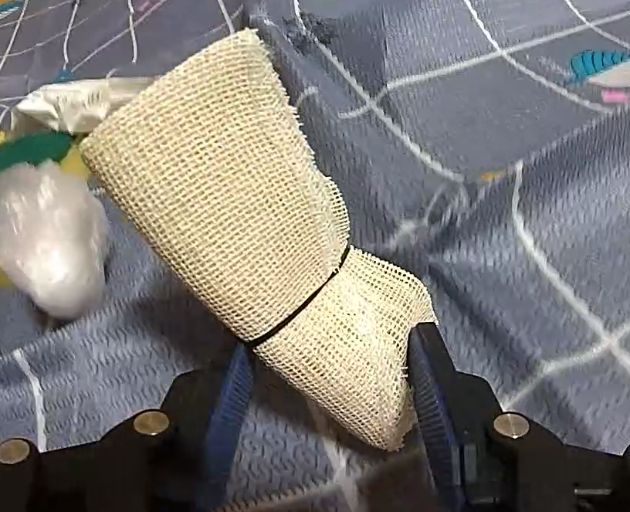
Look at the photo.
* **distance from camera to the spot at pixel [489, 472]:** 0.072 metres.
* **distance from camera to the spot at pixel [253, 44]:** 0.094 metres.
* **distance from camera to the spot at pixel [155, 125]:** 0.086 metres.
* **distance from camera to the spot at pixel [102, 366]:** 0.156 metres.
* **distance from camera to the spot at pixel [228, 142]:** 0.094 metres.
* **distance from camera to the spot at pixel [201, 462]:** 0.074 metres.
